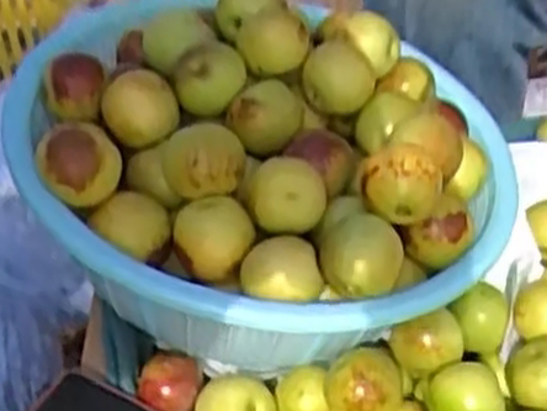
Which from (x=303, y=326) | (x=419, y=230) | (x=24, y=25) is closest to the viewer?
(x=303, y=326)

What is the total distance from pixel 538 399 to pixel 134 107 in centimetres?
24.5

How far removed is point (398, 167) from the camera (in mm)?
449

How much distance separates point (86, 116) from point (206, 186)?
0.269ft

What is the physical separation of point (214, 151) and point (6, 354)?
28.3 cm

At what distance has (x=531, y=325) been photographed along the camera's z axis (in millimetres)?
492

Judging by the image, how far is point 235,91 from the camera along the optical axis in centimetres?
50.3

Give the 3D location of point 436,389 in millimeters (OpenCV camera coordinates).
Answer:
(79, 89, 462)

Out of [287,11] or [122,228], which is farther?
[287,11]

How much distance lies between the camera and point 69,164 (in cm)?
45.2

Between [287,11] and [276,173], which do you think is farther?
[287,11]

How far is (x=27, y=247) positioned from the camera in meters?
0.729

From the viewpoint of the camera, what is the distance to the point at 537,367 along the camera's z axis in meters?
0.467

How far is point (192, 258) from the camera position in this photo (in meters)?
0.458

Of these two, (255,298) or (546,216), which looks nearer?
(255,298)

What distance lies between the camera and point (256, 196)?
0.459 m

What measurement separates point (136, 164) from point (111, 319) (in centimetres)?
8.3

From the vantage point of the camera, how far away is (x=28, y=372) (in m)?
0.658

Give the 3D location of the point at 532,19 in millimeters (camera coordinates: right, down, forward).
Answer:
(189, -135, 702)

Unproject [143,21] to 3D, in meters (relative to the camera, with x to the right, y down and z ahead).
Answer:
(-0.073, -0.103, 0.556)

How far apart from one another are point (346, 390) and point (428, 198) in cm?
9.9

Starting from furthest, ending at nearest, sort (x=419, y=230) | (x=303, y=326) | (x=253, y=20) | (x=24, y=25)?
(x=24, y=25), (x=253, y=20), (x=419, y=230), (x=303, y=326)

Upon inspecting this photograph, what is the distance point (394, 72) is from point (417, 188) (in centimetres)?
13.4
